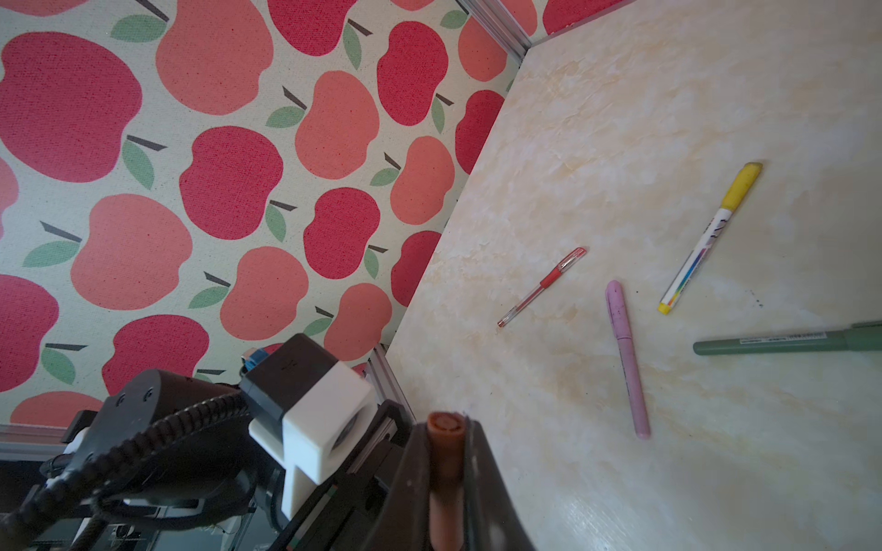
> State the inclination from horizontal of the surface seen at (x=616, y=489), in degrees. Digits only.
0
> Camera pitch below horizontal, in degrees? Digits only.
31
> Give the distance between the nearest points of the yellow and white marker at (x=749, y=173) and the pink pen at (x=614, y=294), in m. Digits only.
0.030
